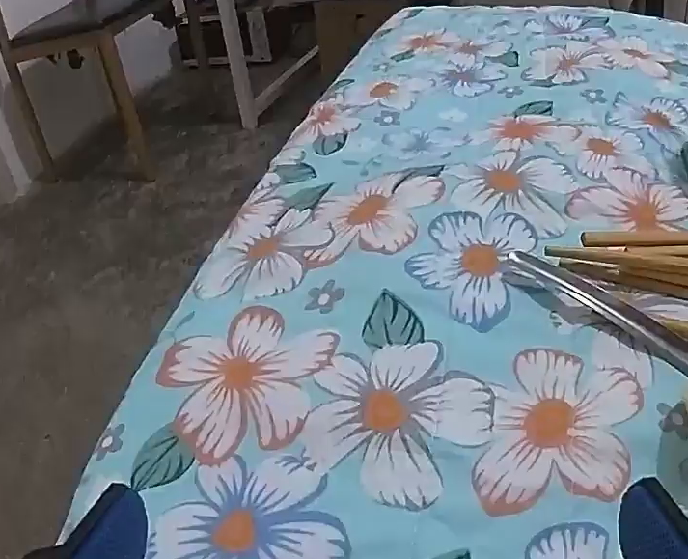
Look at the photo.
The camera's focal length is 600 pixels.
Depth ordering question: pixel (4, 452) in front of the light blue floral quilted cloth near (381, 407) relative to the camera? Reply YES or NO.
Answer:
NO
Find how much deeper pixel (673, 194) is than pixel (646, 403) in this image.
Answer:
8.0 cm
Depth comparison between pixel (2, 258) and pixel (221, 558): which is farther?
Answer:
pixel (2, 258)
Which of pixel (472, 50) or pixel (399, 110) is the shorter distance from the camera?
Answer:
pixel (399, 110)
What's the distance between pixel (472, 50) and the light blue floral quilted cloth near (381, 407)?
Answer:
35.7 cm
I'm wondering how far pixel (673, 194) is from pixel (646, 403).
Answer:
13.7 cm
